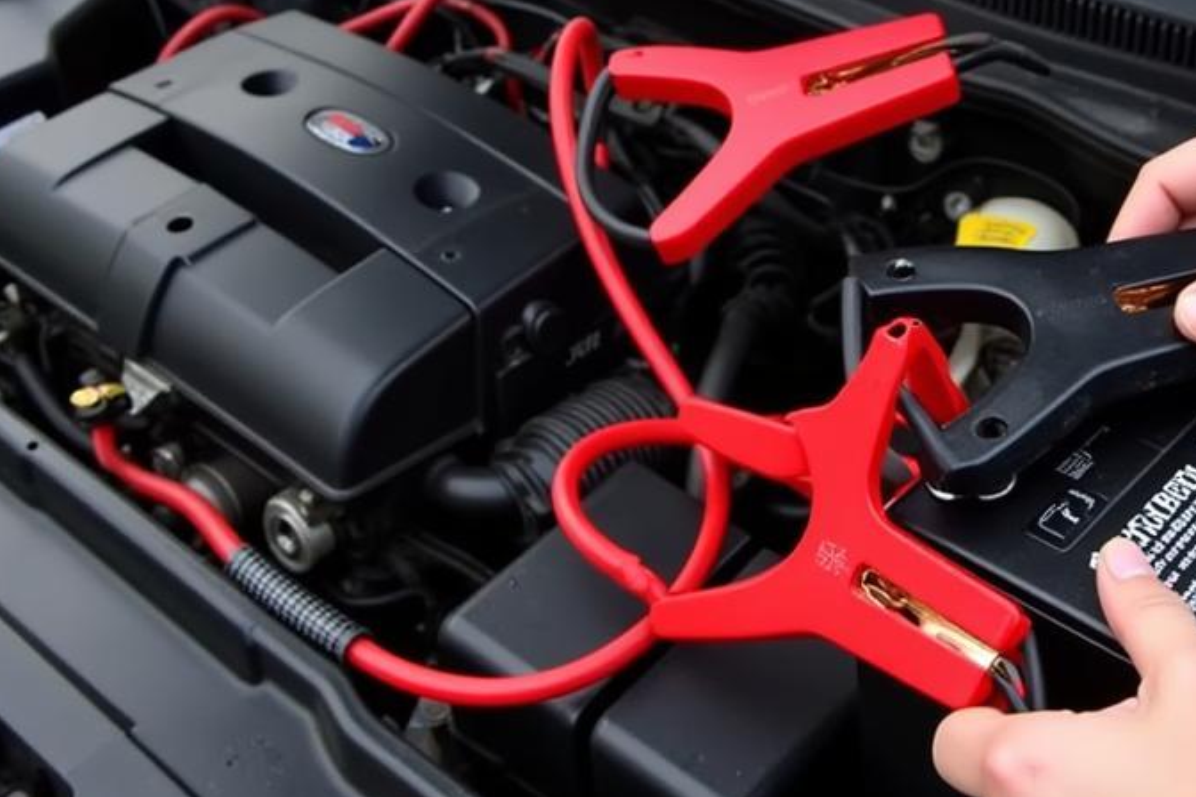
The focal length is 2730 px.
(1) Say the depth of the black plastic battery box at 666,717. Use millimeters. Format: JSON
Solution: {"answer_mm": 1134}
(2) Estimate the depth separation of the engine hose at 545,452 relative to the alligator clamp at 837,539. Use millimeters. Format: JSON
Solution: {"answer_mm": 207}
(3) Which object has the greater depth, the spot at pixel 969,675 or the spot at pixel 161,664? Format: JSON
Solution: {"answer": "spot at pixel 161,664"}
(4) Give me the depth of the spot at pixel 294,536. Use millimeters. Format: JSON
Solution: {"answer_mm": 1255}
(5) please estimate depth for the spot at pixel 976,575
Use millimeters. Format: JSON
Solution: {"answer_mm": 1019}
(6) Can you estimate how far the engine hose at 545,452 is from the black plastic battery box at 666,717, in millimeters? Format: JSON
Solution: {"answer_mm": 172}
